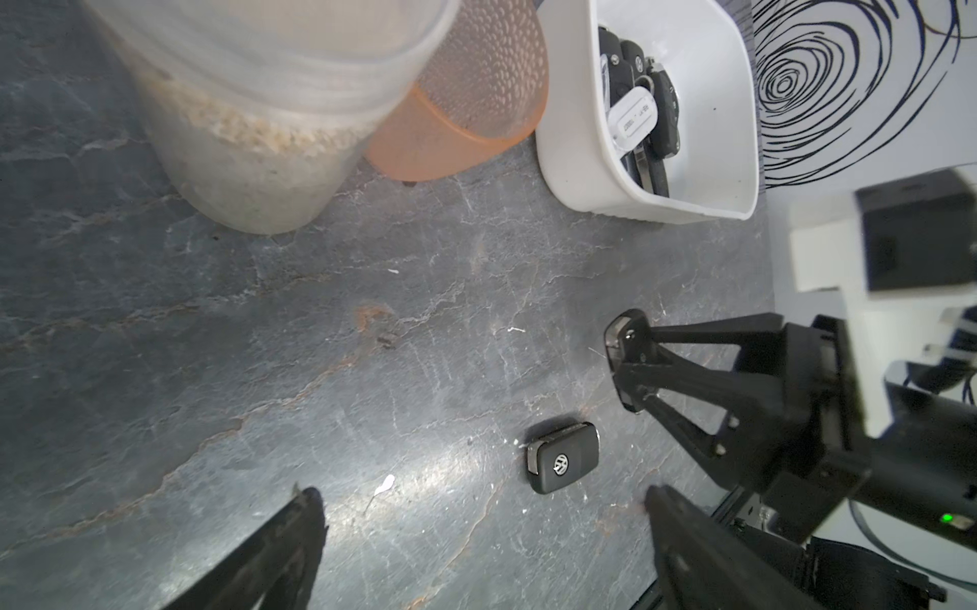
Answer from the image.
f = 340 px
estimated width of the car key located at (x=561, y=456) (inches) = 1.5
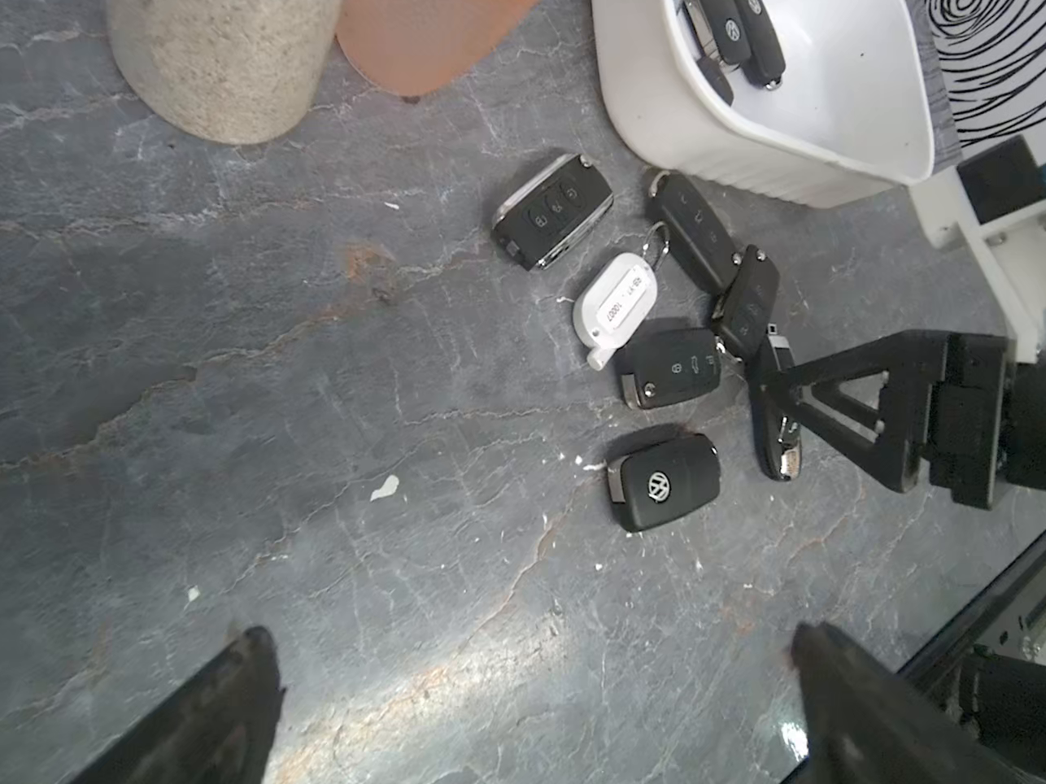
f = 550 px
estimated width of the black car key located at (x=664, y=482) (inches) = 1.3
